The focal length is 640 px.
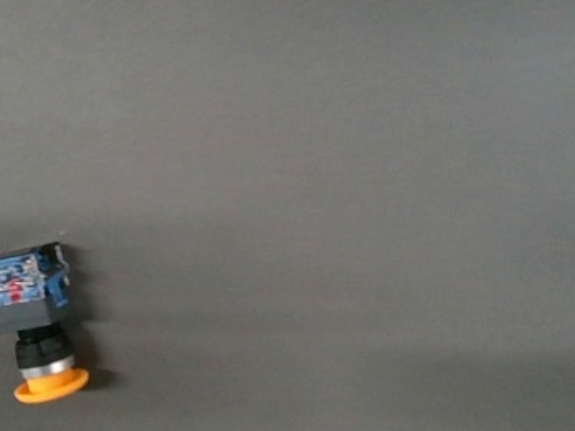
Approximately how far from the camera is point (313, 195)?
31.8 centimetres

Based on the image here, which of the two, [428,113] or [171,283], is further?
[171,283]

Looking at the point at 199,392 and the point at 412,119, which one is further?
the point at 199,392

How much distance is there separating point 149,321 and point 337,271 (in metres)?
0.103

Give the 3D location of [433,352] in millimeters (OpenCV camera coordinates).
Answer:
(72, 68, 327)

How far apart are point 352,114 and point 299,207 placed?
0.166 ft

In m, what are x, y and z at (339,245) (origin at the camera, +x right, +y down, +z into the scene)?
(0.025, 0.015, 0.321)

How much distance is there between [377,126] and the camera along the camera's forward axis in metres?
0.310

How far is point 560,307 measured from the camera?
319 millimetres

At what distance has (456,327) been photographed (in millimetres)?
324

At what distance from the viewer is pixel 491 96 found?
30.4 cm

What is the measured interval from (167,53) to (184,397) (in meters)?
0.181

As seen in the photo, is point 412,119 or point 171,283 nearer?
point 412,119

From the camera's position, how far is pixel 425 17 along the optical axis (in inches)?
11.80

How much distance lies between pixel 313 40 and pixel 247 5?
0.035 metres

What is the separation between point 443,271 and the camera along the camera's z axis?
319mm

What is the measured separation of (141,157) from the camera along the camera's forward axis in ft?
1.051

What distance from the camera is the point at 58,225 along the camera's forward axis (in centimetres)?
33.0

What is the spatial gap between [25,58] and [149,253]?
0.119m

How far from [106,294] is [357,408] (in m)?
0.145

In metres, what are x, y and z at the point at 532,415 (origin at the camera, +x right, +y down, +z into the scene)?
(0.120, 0.099, 0.329)
